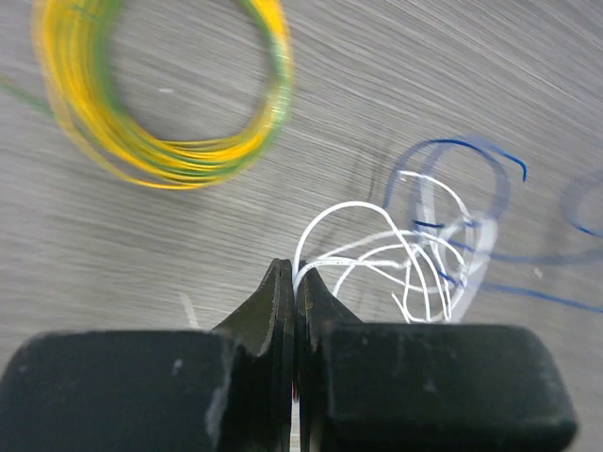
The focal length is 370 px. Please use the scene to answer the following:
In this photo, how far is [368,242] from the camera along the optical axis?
25.0cm

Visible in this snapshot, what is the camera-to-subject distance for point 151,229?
205 mm

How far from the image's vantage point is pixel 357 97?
234 millimetres

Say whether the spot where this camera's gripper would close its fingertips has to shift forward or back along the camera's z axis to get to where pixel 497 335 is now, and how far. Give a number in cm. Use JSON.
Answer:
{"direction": "back", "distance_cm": 11.5}

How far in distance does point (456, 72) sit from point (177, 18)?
0.18m

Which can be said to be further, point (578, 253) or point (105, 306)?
point (578, 253)

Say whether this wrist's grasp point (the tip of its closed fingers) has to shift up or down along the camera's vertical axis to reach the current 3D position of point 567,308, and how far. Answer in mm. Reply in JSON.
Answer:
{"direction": "down", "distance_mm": 53}

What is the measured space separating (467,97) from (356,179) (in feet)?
0.34

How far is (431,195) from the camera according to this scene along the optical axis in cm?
26.2

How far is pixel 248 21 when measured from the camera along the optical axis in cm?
20.6

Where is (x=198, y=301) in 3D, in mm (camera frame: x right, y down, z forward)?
(-62, 44, 218)

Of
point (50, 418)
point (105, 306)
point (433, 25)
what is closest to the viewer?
point (50, 418)

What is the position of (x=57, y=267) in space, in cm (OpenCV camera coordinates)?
(-12.9, 2.1, 19.2)

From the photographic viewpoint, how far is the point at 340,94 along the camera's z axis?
230 mm

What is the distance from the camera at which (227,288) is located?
0.22 m

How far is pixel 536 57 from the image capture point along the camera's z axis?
277 millimetres

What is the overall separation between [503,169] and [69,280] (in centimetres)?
29.9

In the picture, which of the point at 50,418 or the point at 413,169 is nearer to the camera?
the point at 50,418

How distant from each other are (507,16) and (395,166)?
0.14 m

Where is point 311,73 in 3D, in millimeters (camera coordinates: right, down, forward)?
(5, -93, 223)

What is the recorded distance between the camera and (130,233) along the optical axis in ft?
0.66

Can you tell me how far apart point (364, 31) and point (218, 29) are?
0.297ft

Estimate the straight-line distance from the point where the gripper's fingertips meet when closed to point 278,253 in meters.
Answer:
0.08

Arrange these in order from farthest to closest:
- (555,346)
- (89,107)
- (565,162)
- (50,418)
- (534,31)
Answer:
(555,346) > (565,162) > (534,31) > (89,107) > (50,418)

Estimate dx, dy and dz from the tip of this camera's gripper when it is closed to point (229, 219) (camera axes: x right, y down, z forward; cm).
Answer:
(-4.0, -2.3, 6.9)

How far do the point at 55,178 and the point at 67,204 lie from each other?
14mm

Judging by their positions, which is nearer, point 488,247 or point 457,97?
point 457,97
